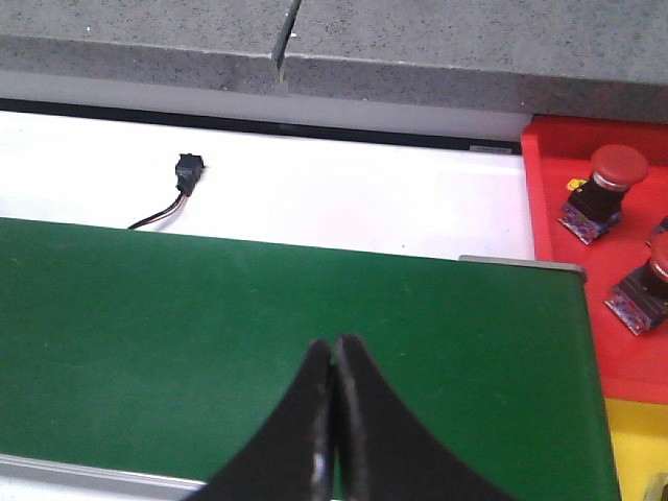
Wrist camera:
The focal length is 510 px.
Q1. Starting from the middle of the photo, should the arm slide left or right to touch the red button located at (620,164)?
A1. right

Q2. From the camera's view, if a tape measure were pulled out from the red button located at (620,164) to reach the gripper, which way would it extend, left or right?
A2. left

